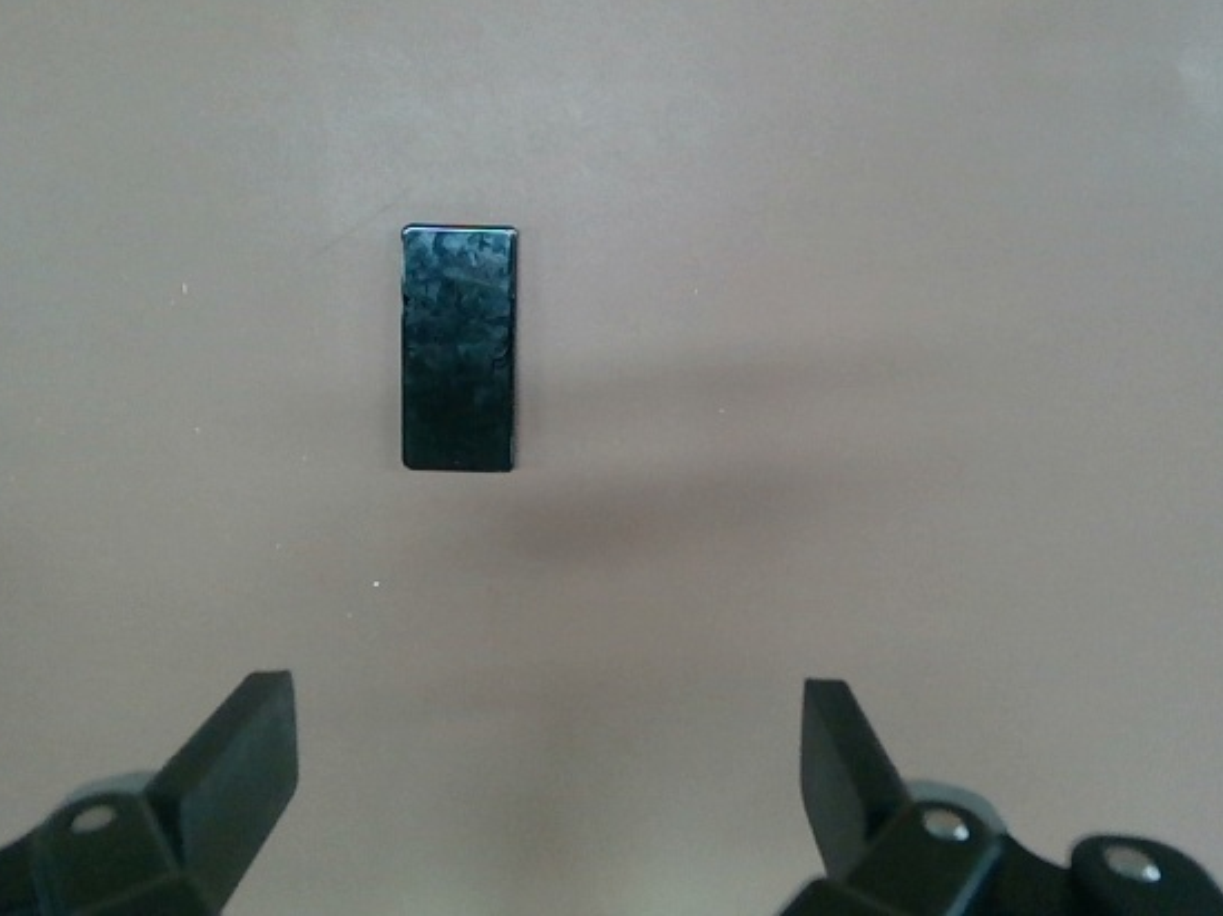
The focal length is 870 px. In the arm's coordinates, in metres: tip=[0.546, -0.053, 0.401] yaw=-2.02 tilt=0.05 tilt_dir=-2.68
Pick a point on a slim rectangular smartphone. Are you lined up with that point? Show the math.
Slim rectangular smartphone: at (457, 279)
Where the gripper would land: (568, 387)
Gap right in the picture ~ -0.068 m
Gap up in the picture ~ 0.072 m
Picture right, in the arm's axes = (cos(yaw), sin(yaw)) = (cos(-2.02), sin(-2.02)) = (-0.434, -0.901)
Picture up, in the arm's axes = (-sin(yaw), cos(yaw)) = (0.901, -0.434)
Move = gap right * picture right + gap up * picture up = -0.068 * (-0.434, -0.901) + 0.072 * (0.901, -0.434) = (0.094, 0.030) m
Goal = tip + move = (0.546, -0.053) + (0.094, 0.030) = (0.640, -0.023) m
Length of the move = sqrt(0.094**2 + 0.030**2) = 0.099 m
Lined up (within 0.02 m)? 0.099 >= 0.02, so no
